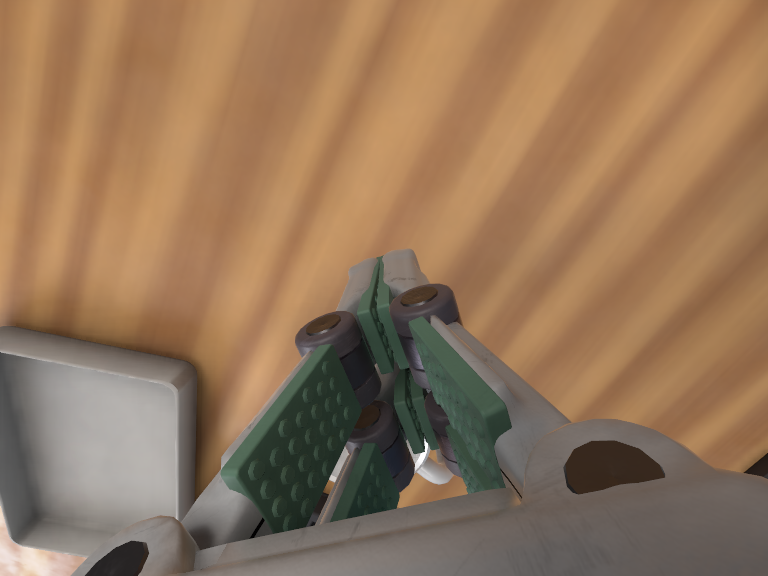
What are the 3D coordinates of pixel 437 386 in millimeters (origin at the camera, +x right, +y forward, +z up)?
(10, 69, -19)

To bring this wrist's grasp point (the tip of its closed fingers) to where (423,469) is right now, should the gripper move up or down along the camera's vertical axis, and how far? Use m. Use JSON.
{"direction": "down", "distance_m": 0.086}

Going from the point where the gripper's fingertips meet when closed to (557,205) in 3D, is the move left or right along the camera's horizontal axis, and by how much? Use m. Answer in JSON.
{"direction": "right", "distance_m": 0.094}

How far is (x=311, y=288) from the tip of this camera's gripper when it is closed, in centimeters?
12.1

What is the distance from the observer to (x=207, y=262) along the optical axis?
0.760 ft

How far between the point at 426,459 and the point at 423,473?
0.77 inches

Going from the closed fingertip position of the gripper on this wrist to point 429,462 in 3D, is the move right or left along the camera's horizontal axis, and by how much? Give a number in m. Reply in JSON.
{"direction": "right", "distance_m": 0.019}

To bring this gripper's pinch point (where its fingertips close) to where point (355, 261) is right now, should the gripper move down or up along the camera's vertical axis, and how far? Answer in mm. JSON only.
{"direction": "up", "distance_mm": 33}

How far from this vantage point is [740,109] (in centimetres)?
18.8

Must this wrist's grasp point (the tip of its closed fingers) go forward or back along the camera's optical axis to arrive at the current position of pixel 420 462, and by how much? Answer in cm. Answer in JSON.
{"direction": "forward", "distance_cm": 6.3}

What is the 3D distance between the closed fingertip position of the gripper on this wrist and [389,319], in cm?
3.7

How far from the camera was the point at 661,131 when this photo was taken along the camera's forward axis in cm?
19.4

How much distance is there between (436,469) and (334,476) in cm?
5.7

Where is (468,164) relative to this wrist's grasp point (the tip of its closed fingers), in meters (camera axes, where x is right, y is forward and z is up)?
(0.041, 0.076, 0.085)

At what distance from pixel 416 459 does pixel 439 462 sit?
0.121 ft

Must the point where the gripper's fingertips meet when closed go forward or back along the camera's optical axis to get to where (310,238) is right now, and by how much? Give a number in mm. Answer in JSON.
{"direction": "forward", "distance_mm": 95}

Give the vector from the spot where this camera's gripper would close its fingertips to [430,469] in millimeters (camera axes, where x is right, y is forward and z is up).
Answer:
(20, 77, -86)

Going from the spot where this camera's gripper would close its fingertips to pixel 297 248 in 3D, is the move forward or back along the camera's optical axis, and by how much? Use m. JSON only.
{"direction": "forward", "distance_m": 0.098}

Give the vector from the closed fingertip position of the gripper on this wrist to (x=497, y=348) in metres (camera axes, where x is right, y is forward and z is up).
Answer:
(0.071, 0.119, -0.025)

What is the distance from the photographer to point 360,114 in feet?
0.644
